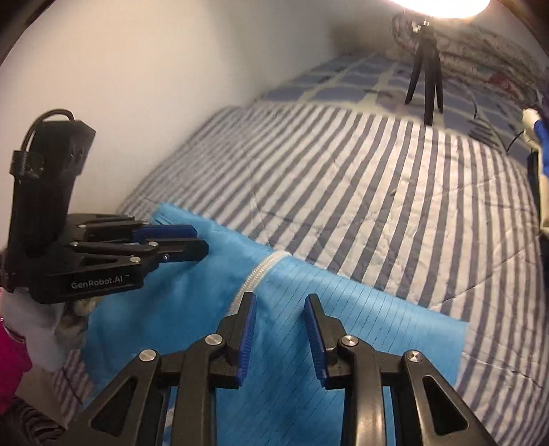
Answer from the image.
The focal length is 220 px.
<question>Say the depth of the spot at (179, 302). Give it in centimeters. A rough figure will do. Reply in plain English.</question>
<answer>The camera sees the spot at (179, 302) at a depth of 15 centimeters.</answer>
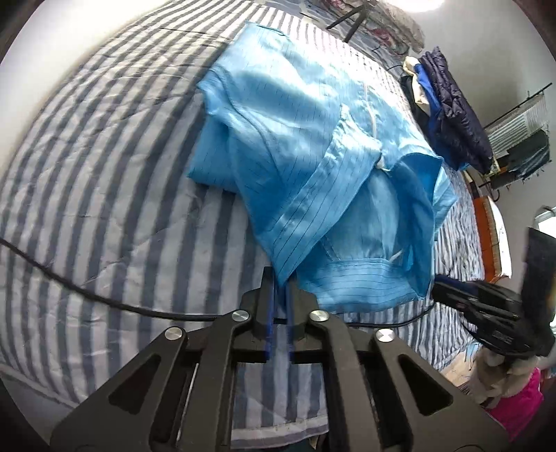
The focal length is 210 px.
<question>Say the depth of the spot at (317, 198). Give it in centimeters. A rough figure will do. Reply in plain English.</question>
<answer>The camera sees the spot at (317, 198) at a depth of 12 centimeters.</answer>
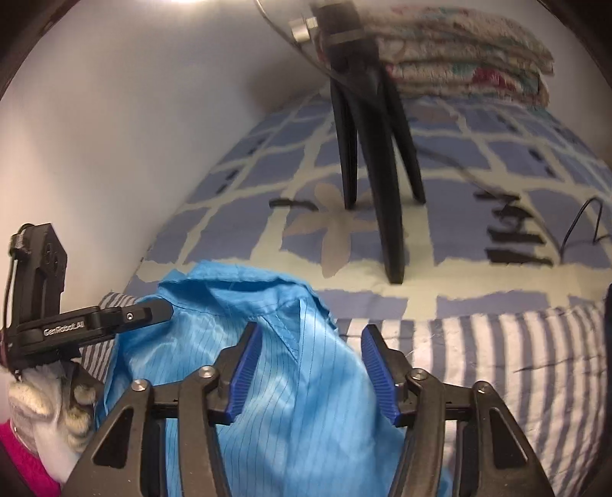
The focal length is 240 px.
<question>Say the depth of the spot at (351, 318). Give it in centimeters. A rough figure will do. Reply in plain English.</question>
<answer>The camera sees the spot at (351, 318) at a depth of 16 centimeters.</answer>
